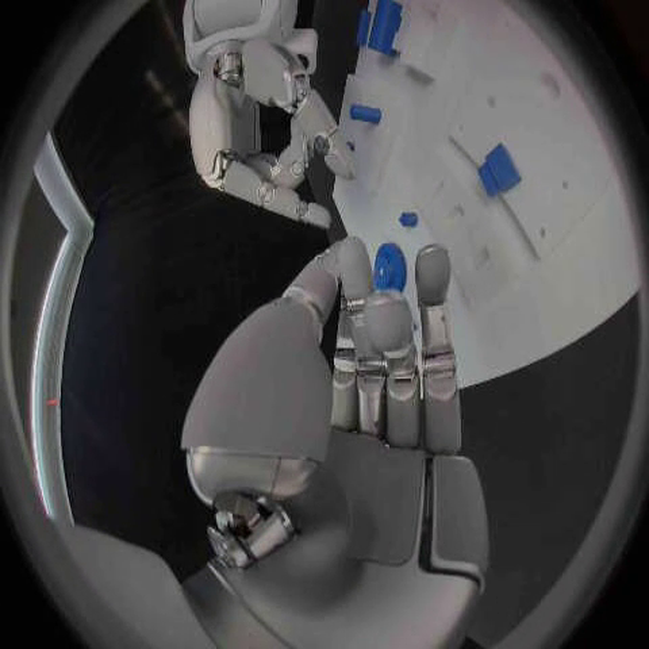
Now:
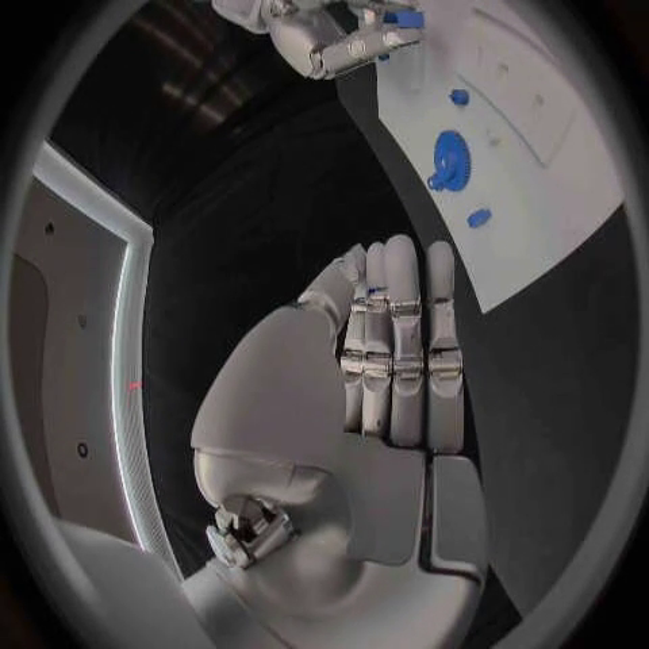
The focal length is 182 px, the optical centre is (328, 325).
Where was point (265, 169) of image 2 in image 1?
[218, 201]
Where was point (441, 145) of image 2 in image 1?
[382, 255]
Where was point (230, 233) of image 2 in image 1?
[171, 258]
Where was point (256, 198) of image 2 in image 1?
[203, 228]
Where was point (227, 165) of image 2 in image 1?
[183, 182]
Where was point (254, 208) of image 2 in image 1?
[200, 240]
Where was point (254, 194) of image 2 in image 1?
[203, 223]
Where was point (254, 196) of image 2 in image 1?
[202, 226]
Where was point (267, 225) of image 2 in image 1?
[209, 262]
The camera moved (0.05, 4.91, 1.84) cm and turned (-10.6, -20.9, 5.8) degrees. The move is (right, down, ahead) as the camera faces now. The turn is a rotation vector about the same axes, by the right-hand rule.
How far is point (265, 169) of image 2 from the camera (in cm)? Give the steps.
Match in image 1: (218, 201)
Lens distortion: too large to triangulate
Estimated depth ≈ 83.9 cm
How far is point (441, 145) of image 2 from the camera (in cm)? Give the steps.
Match in image 1: (382, 255)
Lens distortion: too large to triangulate
Estimated depth ≈ 15.0 cm
